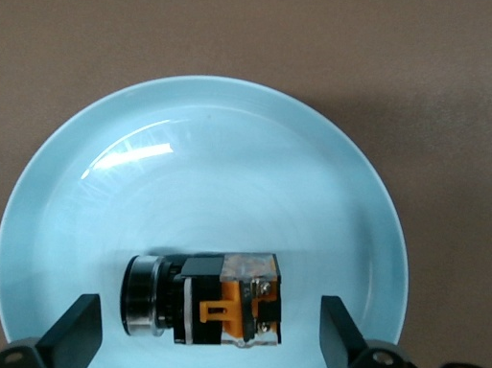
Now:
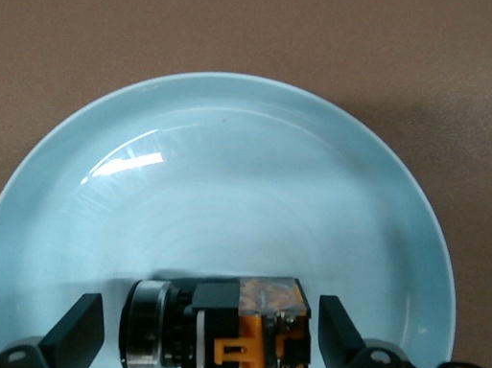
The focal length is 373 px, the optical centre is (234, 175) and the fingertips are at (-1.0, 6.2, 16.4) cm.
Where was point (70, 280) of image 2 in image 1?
[77, 258]
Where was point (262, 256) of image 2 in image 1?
[244, 234]
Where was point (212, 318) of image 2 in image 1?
[197, 283]
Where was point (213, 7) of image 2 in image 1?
[198, 16]
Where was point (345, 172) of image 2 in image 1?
[316, 161]
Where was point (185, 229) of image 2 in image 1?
[177, 212]
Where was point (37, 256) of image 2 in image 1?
[49, 238]
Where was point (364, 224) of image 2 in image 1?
[332, 206]
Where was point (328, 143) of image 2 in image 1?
[301, 136]
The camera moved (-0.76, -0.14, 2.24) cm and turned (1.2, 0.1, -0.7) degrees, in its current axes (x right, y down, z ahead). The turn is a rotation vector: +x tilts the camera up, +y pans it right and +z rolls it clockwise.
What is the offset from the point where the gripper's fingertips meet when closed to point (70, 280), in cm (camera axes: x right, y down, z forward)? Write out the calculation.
In image 1: (77, 258)
Lens distortion: small
Without the rotation = (77, 258) rotated by (-1.2, -0.1, 0.7) degrees = (74, 264)
Parallax in y = 264 - 280 = -16 px
Pixels from centre = 264 - 175 = 89 px
Depth = (focal length × move down - pixels from centre × move ahead) / parallax = (373 × (-0.14) - 89 × 2.24) / (-16) = (-52.22 - 199.36) / (-16) = -251.58 / (-16) = 15.7 cm
Right of the camera = (x - centre x) × depth / focal length = (70 - 234) × 15.7 / 373 = -6.9 cm
Down from the camera = (y - centre y) × depth / focal length = (280 - 175) × 15.7 / 373 = 4.4 cm
Offset = (right, down, depth) - fingertips = (-6.9, 4.4, 15.7) - (-1.0, 6.2, 16.4) = (-5.9, -1.8, -0.7) cm
Would closing now pinch that exact spot? no
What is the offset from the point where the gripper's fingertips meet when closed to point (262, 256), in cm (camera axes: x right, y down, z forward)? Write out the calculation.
In image 1: (244, 234)
Lens distortion: small
Without the rotation = (244, 234) rotated by (-1.2, -0.1, 0.7) degrees = (243, 242)
Parallax in x = 243 - 262 = -19 px
Pixels from centre = 243 - 234 = 9 px
Depth = (focal length × move right - pixels from centre × move ahead) / parallax = (373 × (-0.76) - 9 × 2.24) / (-19) = (-283.48 - 20.16) / (-19) = -303.64 / (-19) = 16.0 cm
Right of the camera = (x - centre x) × depth / focal length = (262 - 234) × 16.0 / 373 = 1.2 cm
Down from the camera = (y - centre y) × depth / focal length = (256 - 175) × 16.0 / 373 = 3.5 cm
Offset = (right, down, depth) - fingertips = (1.2, 3.5, 16.0) - (-1.0, 6.2, 16.4) = (2.2, -2.7, -0.4) cm
Would closing now pinch that exact spot? no
